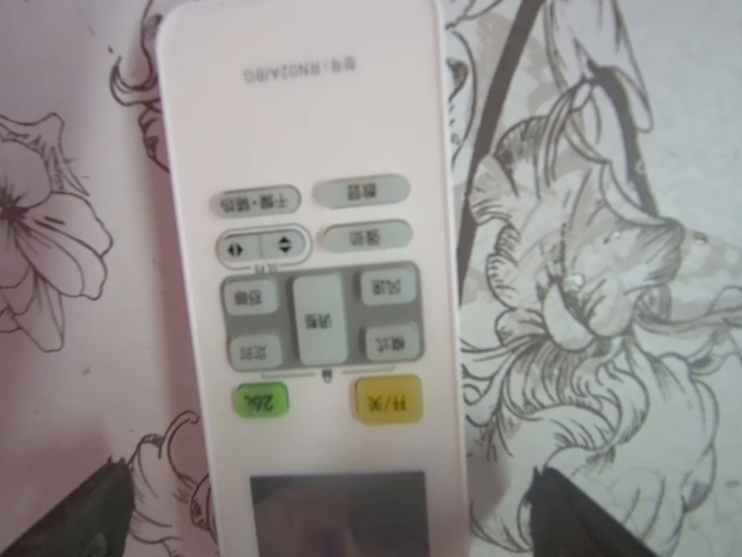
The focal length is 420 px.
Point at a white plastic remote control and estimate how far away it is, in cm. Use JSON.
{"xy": [303, 88], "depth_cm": 7.9}
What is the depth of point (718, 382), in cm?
9.6
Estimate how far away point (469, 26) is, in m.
0.09
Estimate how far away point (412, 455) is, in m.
0.09
